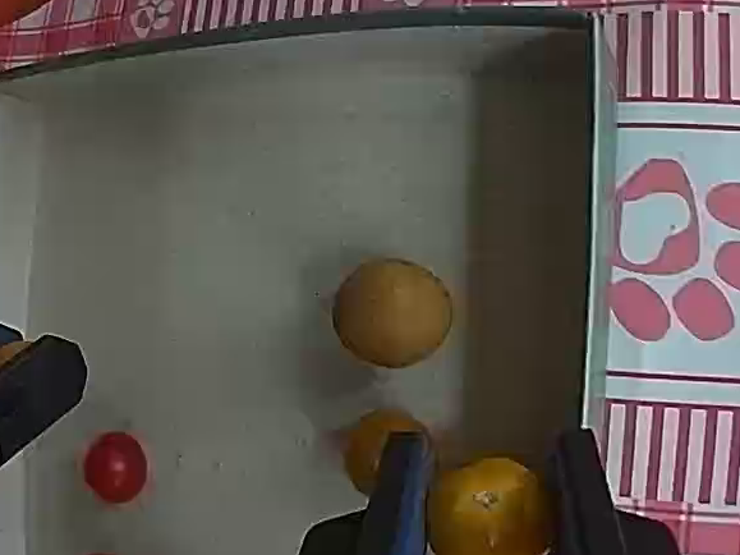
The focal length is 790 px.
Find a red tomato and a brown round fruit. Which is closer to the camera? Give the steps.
Red tomato: pixel (116, 468), depth ≈ 21.0 cm
Brown round fruit: pixel (393, 312), depth ≈ 18.0 cm
Compare the depths: 18.0 < 21.0
Closer to the camera: brown round fruit
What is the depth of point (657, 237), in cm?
18.8
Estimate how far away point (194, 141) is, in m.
0.23
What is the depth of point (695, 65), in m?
0.19
